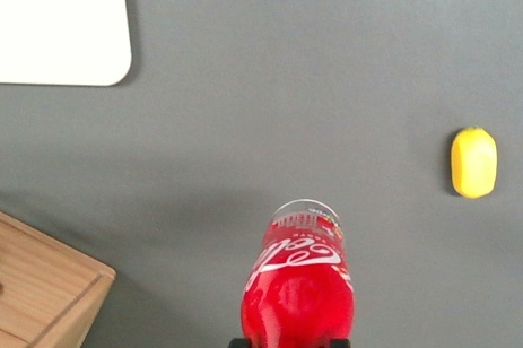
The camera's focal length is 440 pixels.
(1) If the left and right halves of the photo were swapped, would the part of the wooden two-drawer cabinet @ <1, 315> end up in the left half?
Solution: no
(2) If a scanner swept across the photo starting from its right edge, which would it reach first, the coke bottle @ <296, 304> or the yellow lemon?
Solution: the yellow lemon
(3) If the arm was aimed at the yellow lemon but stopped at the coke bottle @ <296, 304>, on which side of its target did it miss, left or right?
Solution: left
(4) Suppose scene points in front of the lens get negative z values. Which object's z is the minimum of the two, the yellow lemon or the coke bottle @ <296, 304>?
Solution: the yellow lemon
